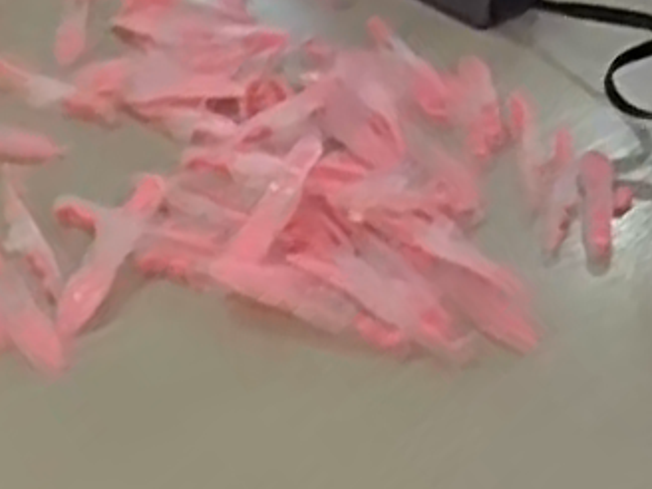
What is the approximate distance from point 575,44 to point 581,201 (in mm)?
124

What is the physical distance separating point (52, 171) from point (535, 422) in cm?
22.3

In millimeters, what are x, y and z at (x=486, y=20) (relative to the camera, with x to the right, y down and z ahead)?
(79, -111, 670)

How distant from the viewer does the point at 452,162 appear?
577 millimetres

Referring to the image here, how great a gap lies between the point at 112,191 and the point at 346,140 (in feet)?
0.33

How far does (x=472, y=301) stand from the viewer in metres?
0.50

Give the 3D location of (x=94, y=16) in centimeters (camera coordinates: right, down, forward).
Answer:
(-11.3, -11.1, 67.7)

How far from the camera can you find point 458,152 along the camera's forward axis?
1.914ft

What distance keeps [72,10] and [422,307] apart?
0.911ft

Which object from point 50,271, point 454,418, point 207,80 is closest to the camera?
point 454,418

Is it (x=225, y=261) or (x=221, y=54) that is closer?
(x=225, y=261)

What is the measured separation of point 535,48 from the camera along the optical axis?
66.0 centimetres

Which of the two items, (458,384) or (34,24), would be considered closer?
(458,384)

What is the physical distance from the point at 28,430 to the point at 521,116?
24.9 centimetres

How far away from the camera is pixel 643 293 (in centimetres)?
51.5

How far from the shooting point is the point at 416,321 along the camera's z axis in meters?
0.49

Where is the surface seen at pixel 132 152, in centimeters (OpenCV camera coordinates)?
(-8.1, -3.9, 57.9)

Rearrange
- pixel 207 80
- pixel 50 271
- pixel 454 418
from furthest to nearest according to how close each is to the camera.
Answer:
pixel 207 80 → pixel 50 271 → pixel 454 418

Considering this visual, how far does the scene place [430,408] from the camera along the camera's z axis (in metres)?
0.47

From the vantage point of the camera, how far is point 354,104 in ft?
1.95

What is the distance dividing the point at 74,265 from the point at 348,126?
0.13 m

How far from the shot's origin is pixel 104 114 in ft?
1.97

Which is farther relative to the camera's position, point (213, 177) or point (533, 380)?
point (213, 177)
